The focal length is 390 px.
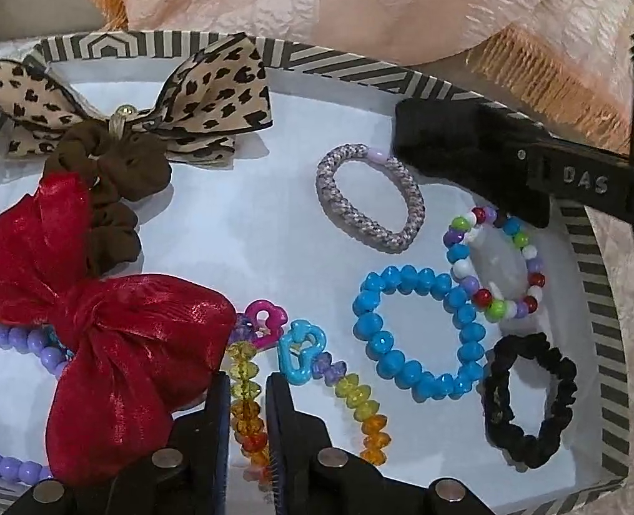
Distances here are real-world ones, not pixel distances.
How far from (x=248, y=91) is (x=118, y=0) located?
0.575 ft

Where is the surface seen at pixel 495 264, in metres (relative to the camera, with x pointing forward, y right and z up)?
(0.196, 0.098, -0.002)

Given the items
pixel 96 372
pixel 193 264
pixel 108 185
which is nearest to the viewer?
pixel 96 372

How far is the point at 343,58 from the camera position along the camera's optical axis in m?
0.198

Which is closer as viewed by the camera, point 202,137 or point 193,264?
point 193,264

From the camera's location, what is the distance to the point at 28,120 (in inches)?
5.10

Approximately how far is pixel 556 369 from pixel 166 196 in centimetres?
21.0

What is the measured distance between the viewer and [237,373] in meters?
0.133

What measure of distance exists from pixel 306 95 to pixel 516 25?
0.171 m

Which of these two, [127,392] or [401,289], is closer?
[127,392]

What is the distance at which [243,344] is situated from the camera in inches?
5.46

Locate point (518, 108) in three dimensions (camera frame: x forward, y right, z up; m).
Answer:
(0.281, 0.176, 0.128)

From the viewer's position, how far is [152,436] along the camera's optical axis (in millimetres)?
102

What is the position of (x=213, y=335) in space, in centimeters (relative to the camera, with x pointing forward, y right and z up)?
(11.2, -3.1, -2.4)

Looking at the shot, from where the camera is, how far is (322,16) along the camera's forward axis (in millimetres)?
223

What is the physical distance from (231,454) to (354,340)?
66 mm

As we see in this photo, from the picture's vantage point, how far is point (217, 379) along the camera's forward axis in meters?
0.111

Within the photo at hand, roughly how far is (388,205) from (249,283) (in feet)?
0.276

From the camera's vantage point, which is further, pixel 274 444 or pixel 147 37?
pixel 147 37

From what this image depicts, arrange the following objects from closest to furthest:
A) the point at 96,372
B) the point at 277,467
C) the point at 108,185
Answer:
the point at 277,467
the point at 96,372
the point at 108,185

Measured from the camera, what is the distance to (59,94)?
0.139m

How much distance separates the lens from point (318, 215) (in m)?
0.179

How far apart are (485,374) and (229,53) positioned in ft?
0.604
